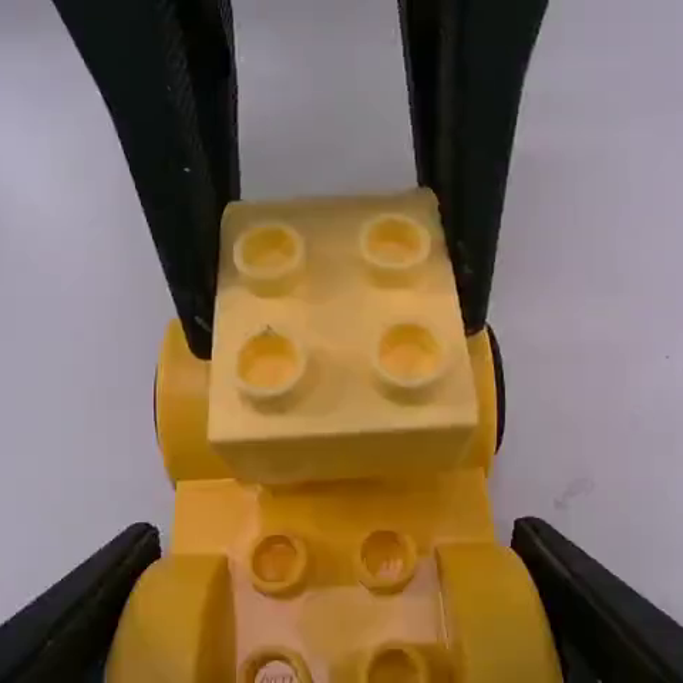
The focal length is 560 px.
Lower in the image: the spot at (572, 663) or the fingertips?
In the image, the spot at (572, 663) appears lower than the fingertips.
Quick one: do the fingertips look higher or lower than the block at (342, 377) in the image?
In the image, the fingertips appear lower than the block at (342, 377).
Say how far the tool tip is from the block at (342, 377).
That's about 41 mm.
